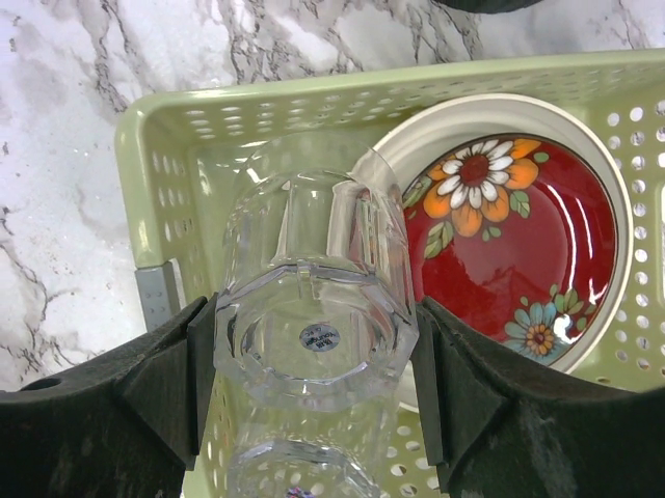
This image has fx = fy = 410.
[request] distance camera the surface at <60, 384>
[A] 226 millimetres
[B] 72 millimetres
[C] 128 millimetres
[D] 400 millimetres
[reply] B
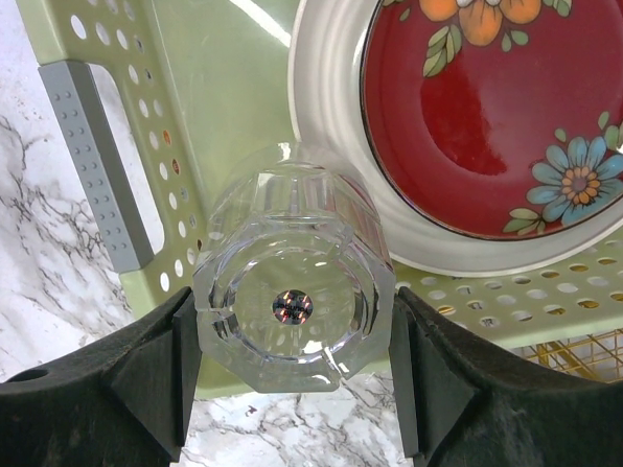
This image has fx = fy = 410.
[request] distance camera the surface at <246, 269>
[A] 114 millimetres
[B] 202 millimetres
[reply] A
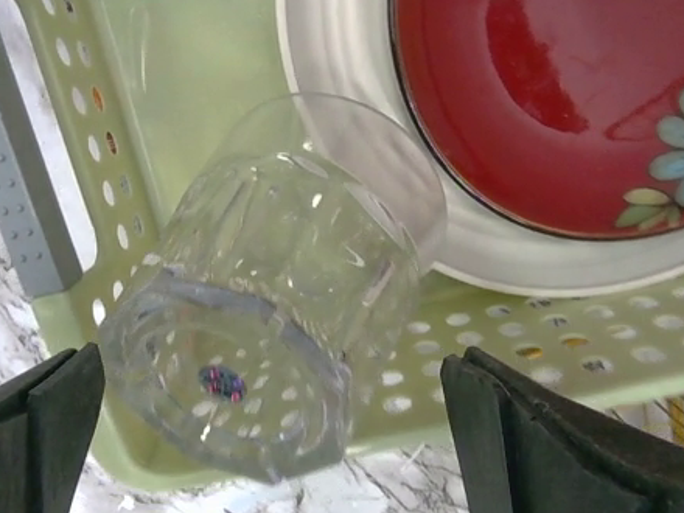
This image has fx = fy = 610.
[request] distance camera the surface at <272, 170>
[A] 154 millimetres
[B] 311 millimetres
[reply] A
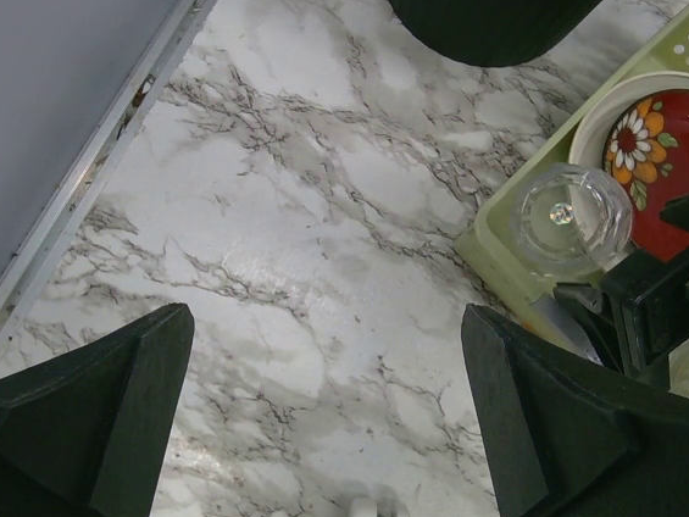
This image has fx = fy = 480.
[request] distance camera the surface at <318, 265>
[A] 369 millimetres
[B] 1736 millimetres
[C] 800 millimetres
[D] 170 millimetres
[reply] A
